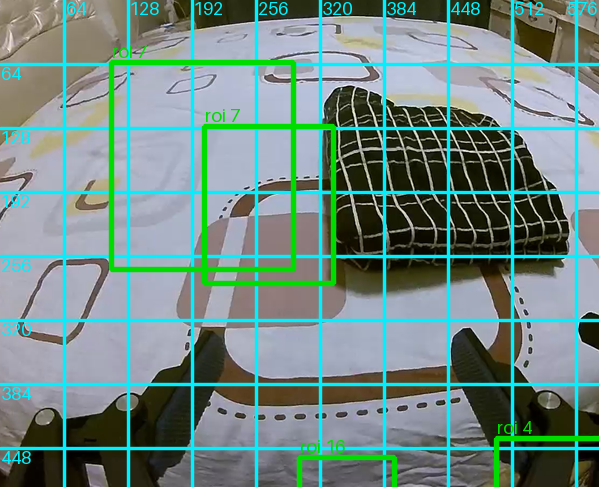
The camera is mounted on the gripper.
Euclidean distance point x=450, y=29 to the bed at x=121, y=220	1.449 meters.
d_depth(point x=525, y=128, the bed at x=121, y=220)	0.091 meters.
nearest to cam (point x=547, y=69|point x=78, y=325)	Point x=78, y=325.
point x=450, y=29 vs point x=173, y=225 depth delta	0.788 meters.
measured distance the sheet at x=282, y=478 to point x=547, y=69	1.235 meters.
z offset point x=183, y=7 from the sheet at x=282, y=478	1.828 meters.
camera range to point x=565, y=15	1.341 meters.
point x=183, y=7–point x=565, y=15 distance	2.908 meters.
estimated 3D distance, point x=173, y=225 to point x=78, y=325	0.135 meters.
